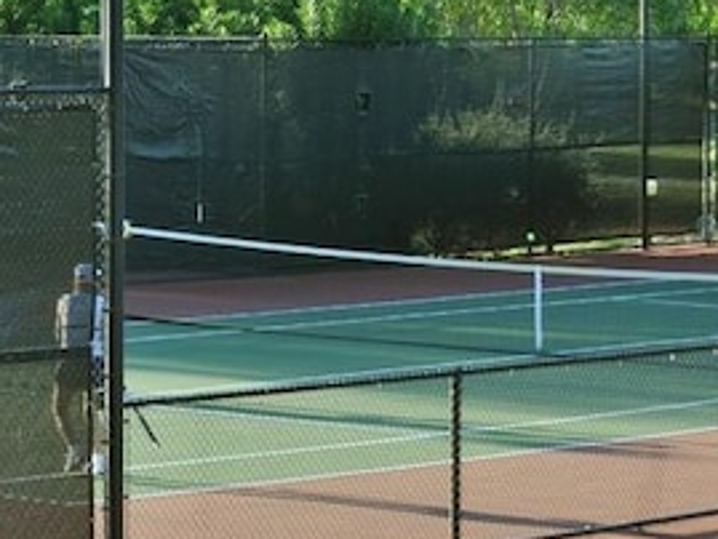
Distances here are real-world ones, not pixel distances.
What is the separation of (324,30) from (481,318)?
36.4 ft

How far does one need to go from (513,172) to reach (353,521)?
21.1m

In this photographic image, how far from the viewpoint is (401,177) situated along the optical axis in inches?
1427

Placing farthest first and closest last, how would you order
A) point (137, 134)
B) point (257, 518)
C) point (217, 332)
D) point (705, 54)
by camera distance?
1. point (705, 54)
2. point (137, 134)
3. point (217, 332)
4. point (257, 518)

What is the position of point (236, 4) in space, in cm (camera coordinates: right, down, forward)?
(-181, -392, 4200)

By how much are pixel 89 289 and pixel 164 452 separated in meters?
5.83

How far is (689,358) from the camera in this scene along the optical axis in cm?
2504

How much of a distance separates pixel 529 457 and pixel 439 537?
3266 millimetres

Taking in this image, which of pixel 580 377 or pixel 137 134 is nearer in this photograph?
pixel 580 377

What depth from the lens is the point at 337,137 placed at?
3556 centimetres

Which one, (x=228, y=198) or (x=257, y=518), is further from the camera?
(x=228, y=198)

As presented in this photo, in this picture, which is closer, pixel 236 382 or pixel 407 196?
pixel 236 382

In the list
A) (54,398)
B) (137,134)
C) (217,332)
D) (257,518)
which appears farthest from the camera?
(137,134)

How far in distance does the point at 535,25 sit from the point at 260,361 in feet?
82.9

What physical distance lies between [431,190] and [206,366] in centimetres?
1192

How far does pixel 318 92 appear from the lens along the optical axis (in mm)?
35337

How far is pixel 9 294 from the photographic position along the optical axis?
13.6 m

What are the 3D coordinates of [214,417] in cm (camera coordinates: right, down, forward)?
(-108, 111, 2143)

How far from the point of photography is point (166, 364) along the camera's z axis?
25165 mm

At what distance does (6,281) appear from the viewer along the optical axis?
13.6m

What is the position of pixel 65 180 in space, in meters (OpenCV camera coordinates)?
(-1.42, -0.43, 13.85)

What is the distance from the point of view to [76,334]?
1422 cm

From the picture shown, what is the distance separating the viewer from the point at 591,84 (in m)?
38.8
